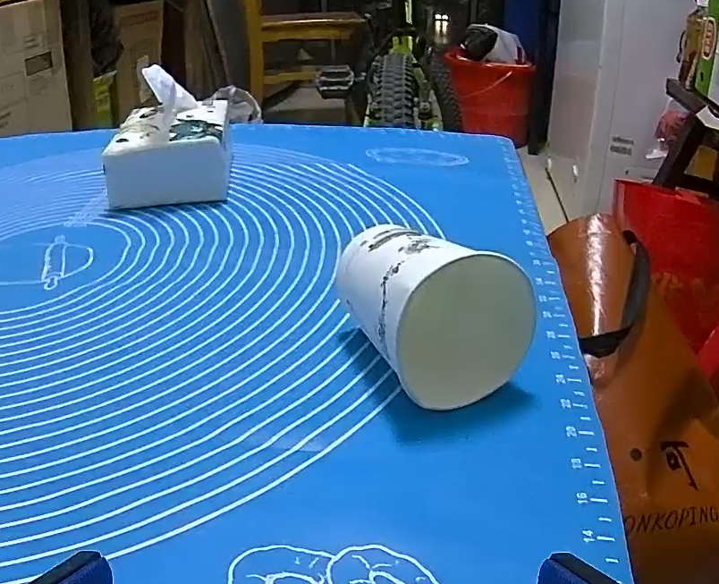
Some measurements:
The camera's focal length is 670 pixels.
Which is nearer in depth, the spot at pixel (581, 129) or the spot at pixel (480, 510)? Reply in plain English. The spot at pixel (480, 510).
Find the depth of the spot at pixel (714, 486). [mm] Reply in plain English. I'd say 567 mm.
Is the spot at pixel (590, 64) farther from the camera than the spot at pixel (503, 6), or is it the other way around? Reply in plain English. Probably the spot at pixel (503, 6).
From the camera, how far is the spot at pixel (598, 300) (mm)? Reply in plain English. I'd say 635 mm.
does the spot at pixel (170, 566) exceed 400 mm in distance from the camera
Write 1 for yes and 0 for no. 0
